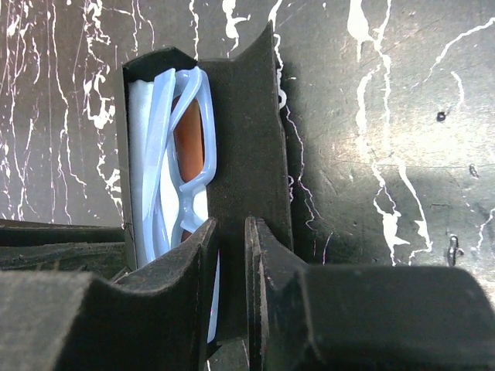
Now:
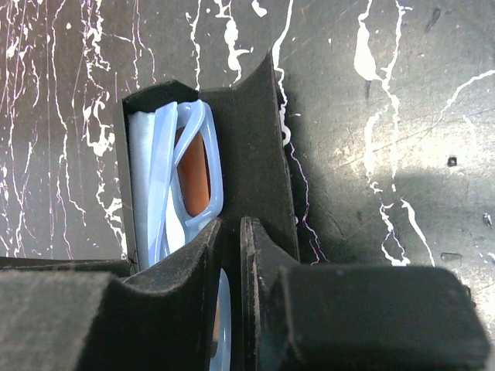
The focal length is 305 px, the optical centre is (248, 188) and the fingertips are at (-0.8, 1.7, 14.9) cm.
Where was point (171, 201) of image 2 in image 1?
[166, 167]
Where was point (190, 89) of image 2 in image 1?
[189, 57]
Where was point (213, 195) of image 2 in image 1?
[206, 162]
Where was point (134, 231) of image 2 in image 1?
[131, 200]
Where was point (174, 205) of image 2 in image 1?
[169, 171]
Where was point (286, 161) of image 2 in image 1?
[282, 126]
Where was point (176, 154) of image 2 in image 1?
[172, 121]
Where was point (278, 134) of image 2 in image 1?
[274, 102]
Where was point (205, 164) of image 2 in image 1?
[200, 131]
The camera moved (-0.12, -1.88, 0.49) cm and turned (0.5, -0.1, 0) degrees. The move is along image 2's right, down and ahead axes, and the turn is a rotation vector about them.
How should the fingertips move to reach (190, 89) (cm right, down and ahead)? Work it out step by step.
In image 1: (189, 57)
Lens distortion: small
Corrected for the turn = (189, 57) rotated by (-0.5, 0.1, 0) degrees = (190, 60)
Shift in y = 60 - 89 = -29 px
Pixels from centre = 60 - 188 = -128 px
Depth = (focal length * move down - pixels from centre * move ahead) / shift = (305 * (-1.88) - (-128) * 0.49) / (-29) = (-573.4 - (-62.72)) / (-29) = -510.68 / (-29) = 17.6 cm
Right of the camera = (x - centre x) * depth / focal length = (190 - 248) * 17.6 / 305 = -3.3 cm
Down from the camera = (y - centre y) * depth / focal length = (89 - 188) * 17.6 / 305 = -5.7 cm
From the fingertips = (right, down, depth) - fingertips = (-3.3, -5.7, 17.6) - (-0.8, 1.7, 14.9) = (-2.5, -7.4, 2.7) cm
Would closing now pinch that exact spot? no
